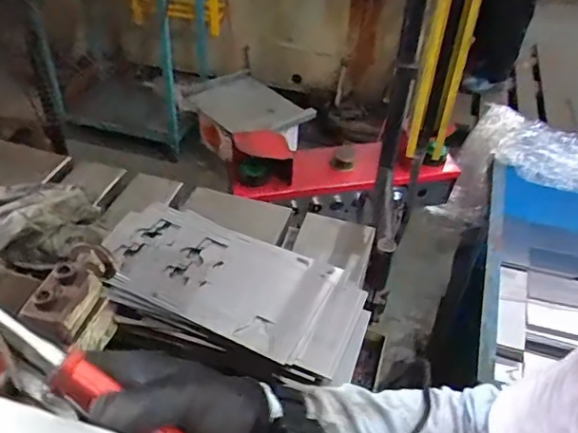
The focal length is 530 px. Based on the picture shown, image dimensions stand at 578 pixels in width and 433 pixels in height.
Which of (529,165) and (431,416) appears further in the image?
(529,165)

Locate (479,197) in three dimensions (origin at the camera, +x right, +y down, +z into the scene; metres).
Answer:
(0.561, -0.055, 1.552)

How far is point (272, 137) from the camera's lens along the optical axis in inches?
49.36

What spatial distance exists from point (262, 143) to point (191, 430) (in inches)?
38.09

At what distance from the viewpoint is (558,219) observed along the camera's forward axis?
161.4 centimetres

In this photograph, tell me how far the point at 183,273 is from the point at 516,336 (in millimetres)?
1102

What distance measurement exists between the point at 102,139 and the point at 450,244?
5.695ft

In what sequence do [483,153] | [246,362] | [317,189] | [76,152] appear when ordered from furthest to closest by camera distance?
[76,152] > [483,153] > [317,189] > [246,362]

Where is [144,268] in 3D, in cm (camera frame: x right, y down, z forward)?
(-16.9, 6.1, 62.4)

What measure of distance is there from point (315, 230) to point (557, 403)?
1.682ft

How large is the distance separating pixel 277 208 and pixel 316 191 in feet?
1.519

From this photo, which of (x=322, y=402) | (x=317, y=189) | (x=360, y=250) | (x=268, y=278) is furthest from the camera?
(x=317, y=189)

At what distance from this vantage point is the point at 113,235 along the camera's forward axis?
66.3 centimetres

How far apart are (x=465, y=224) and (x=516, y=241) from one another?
0.203 metres

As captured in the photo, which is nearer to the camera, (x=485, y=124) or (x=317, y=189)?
(x=317, y=189)

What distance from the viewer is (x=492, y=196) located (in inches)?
61.55

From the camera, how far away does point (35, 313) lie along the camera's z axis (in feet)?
1.477

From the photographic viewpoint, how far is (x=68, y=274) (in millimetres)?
473

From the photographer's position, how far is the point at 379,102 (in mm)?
2756

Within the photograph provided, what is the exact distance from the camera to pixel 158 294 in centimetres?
59.2

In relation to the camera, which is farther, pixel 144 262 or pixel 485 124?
pixel 485 124

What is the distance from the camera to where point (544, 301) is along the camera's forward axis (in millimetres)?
1497

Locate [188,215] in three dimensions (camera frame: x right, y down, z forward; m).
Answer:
(-0.132, -0.002, 0.700)
